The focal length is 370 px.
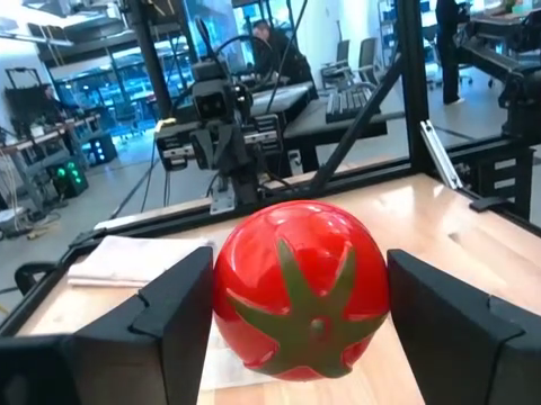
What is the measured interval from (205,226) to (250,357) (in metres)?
0.652

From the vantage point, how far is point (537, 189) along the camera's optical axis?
2.414 metres

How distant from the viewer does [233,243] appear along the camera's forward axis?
0.102m

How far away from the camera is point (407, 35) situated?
25.79 inches

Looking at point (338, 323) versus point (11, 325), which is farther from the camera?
point (11, 325)

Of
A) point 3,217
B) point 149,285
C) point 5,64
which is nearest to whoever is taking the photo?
point 149,285

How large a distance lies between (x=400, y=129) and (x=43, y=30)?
531.0 cm

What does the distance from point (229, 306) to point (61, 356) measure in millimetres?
61

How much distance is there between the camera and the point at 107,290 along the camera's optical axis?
1.915 feet

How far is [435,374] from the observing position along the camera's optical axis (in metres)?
0.079

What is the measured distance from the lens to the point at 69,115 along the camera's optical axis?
482.8 cm

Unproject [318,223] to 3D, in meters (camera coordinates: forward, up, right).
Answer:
(0.101, -0.006, 0.013)

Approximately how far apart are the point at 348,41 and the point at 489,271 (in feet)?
16.217

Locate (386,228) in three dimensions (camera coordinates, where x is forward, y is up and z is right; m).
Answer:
(0.570, -0.042, 0.181)

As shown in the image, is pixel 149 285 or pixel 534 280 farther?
pixel 534 280

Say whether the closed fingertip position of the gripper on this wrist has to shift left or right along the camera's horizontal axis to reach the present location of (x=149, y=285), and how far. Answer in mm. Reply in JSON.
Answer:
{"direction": "left", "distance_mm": 38}

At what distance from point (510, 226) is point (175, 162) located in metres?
0.493

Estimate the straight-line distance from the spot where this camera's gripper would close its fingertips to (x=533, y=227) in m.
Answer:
0.509

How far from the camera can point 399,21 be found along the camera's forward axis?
64.8 centimetres

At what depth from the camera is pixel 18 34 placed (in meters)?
4.551

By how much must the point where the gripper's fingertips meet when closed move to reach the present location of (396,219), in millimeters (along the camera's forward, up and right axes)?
(481, -8, 193)

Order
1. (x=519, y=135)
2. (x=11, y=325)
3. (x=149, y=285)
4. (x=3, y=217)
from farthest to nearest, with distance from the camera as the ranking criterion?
(x=3, y=217) → (x=519, y=135) → (x=11, y=325) → (x=149, y=285)

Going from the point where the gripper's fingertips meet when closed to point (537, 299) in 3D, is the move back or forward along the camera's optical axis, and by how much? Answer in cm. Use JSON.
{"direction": "forward", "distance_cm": 25.5}

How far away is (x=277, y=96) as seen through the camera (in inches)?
52.22

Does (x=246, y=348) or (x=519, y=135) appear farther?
(x=519, y=135)

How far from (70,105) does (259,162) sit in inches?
199.11

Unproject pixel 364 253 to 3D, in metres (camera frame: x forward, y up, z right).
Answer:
(0.099, -0.014, 0.026)
